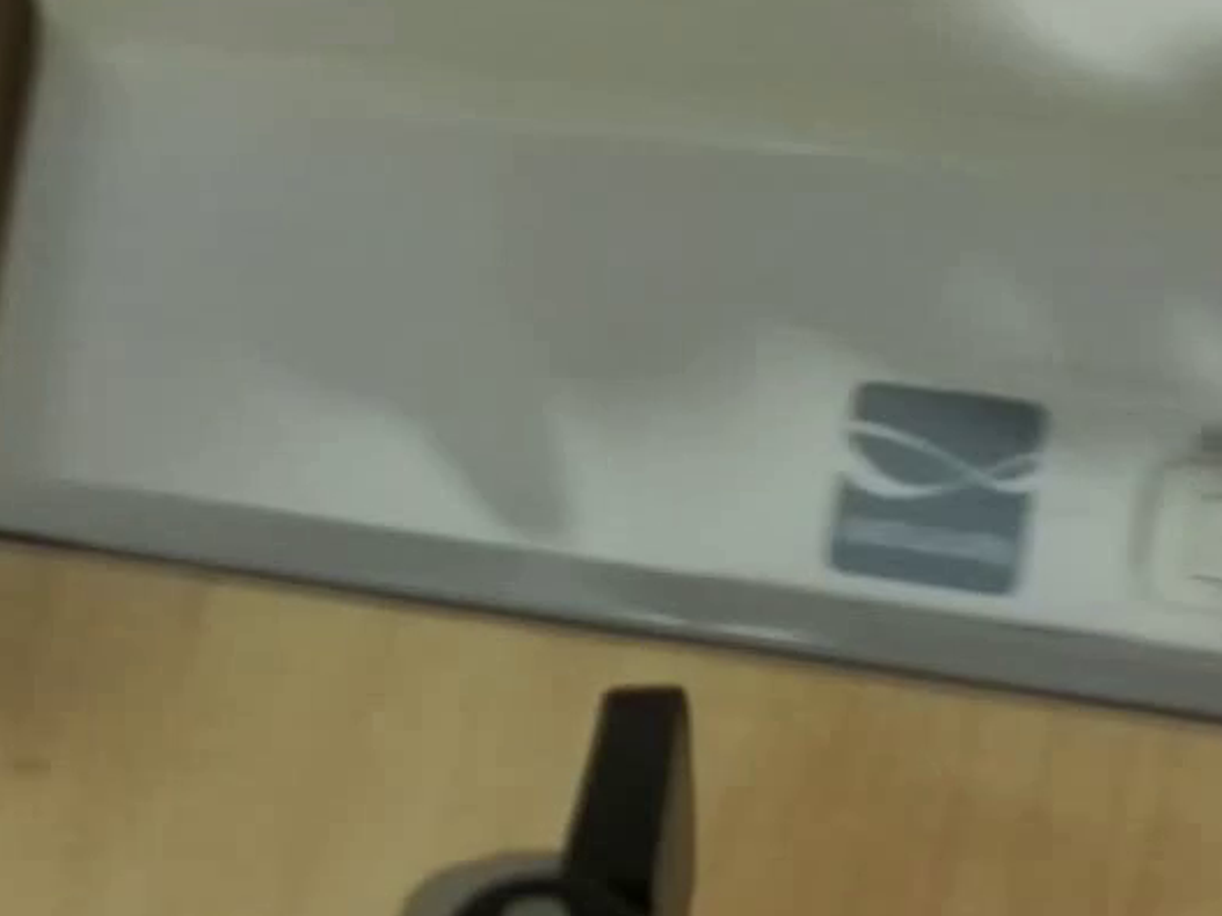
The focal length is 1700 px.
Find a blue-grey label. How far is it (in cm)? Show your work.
Pixel: (940, 488)
Edges: (920, 585), (954, 391)
Apparent size = sqrt((954 - 920)**2 + (585 - 391)**2) = 197 px
Physical size ~ 2.3 cm
Distance = focal length * physical size / apparent size = 1700 * 2.3 / 197 = 19.8 cm
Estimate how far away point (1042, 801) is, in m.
0.185
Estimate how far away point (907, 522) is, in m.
0.198
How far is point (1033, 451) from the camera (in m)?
0.196
